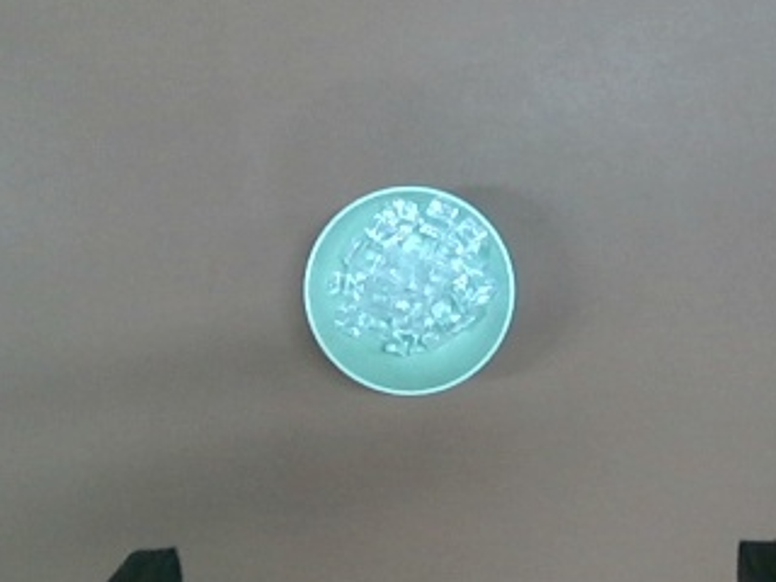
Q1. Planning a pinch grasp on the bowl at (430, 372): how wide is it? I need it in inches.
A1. 5.4 in

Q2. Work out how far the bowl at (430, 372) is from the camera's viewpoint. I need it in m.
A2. 0.617 m

